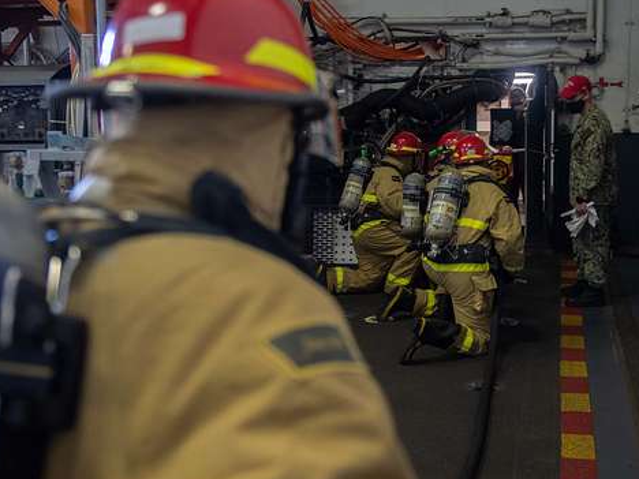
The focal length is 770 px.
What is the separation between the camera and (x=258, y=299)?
0.93m

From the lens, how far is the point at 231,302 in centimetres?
91

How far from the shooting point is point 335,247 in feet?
29.4

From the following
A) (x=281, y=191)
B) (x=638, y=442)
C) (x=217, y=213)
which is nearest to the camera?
(x=217, y=213)

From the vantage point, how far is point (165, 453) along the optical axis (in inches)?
34.0

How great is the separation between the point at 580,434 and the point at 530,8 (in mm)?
7126

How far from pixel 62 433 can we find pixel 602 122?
7016mm

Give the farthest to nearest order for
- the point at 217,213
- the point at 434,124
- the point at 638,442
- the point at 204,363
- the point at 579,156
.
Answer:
the point at 434,124 → the point at 579,156 → the point at 638,442 → the point at 217,213 → the point at 204,363

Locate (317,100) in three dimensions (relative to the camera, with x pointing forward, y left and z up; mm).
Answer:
(1151, 3, 207)

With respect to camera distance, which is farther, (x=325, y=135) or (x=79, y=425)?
(x=325, y=135)

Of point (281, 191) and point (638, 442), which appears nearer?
point (281, 191)

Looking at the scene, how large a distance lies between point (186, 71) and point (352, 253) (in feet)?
25.6

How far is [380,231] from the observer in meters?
7.77

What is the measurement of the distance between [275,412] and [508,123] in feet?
30.9

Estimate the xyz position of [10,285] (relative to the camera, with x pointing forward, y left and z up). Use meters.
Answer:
(0.87, 0.34, -0.05)

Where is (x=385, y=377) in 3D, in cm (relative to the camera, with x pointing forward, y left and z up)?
(533, -46, -96)

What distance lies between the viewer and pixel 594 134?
7.09 metres

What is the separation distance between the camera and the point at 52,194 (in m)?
4.69

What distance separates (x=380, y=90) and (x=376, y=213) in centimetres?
243

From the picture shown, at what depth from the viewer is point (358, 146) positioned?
30.8 feet

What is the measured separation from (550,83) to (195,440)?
9.64 m

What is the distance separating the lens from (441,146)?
698 centimetres

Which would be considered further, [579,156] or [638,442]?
[579,156]
